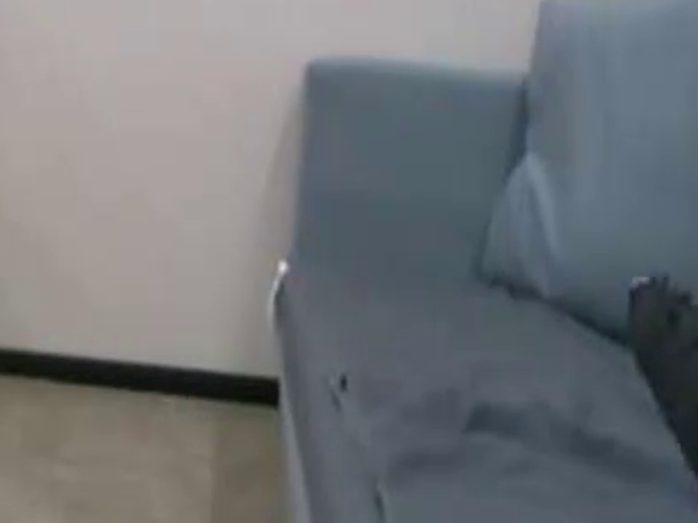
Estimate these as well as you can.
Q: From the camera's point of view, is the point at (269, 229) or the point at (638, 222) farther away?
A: The point at (269, 229)
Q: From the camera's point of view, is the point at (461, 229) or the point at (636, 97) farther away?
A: The point at (461, 229)
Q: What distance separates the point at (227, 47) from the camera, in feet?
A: 5.8 ft
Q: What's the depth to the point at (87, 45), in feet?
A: 5.7 ft
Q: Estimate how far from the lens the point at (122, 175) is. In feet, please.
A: 5.8 ft
